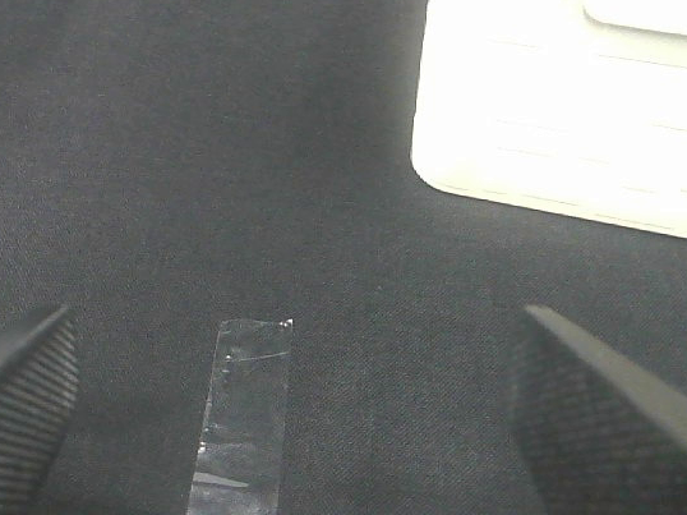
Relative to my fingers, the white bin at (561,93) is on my right.
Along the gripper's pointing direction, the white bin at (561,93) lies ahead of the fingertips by 24.1 centimeters.
